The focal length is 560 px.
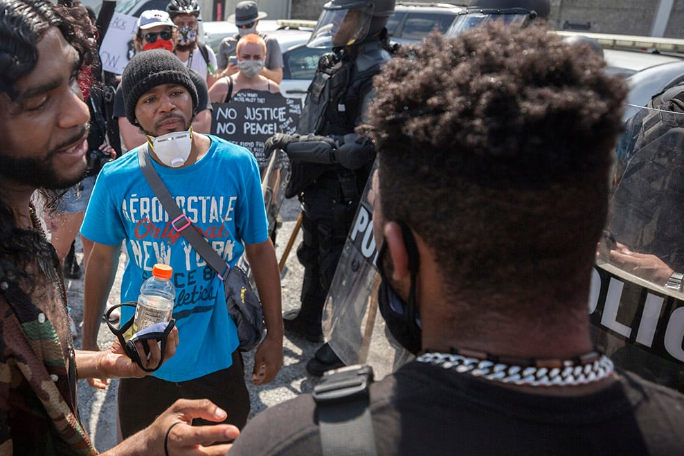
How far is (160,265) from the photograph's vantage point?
6.53 feet

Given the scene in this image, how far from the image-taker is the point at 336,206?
3898mm

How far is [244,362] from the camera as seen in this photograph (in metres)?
3.88

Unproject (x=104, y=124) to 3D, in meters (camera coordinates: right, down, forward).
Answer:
(-1.98, -0.86, 4.45)

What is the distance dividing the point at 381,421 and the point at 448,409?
10 centimetres

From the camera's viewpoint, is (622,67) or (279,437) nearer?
(279,437)

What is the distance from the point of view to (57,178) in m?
1.28

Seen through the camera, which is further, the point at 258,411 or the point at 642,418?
the point at 258,411

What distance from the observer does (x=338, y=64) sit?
12.9 ft

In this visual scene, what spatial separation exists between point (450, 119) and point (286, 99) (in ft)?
14.9

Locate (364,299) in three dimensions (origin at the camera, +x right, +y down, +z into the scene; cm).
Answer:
(7, 25, 199)

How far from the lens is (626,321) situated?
6.66 ft

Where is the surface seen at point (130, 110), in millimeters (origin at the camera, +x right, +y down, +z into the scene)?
(-996, -555, 2534)

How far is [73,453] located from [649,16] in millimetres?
20191

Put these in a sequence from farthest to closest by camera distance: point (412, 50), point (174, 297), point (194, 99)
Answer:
point (194, 99) → point (174, 297) → point (412, 50)

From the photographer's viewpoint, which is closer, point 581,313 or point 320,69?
point 581,313

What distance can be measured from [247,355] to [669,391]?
3288mm

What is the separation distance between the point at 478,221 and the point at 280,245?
516cm

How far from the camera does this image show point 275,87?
5.53 metres

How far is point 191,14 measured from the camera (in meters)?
5.44

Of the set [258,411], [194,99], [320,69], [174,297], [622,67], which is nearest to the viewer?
[174,297]

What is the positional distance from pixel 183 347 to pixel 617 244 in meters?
1.71

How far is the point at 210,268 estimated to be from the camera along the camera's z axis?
2.32 meters
